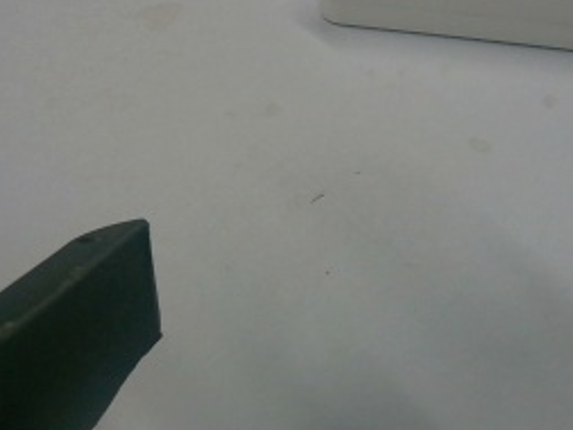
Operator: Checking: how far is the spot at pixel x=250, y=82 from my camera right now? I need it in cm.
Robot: 22.3 centimeters
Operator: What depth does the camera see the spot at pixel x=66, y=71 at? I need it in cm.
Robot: 23.7 centimeters
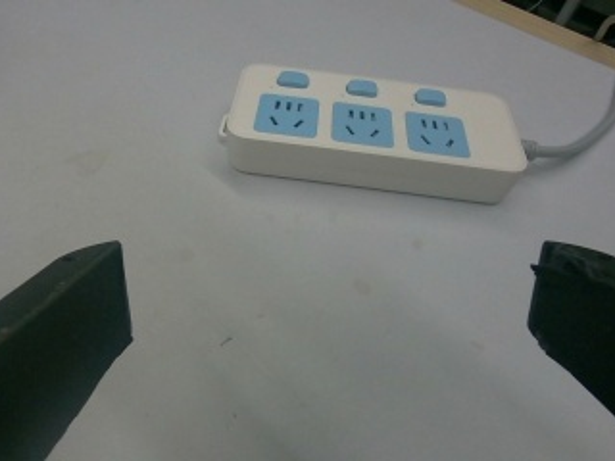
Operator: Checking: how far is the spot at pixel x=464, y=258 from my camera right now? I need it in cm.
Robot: 22.4 centimeters
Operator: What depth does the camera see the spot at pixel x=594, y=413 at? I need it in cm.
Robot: 18.3 centimeters
